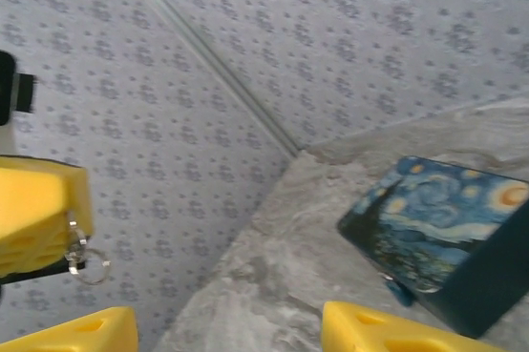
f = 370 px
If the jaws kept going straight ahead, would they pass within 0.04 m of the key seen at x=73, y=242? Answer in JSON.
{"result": false}
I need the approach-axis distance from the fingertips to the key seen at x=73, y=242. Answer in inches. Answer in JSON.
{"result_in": 3}
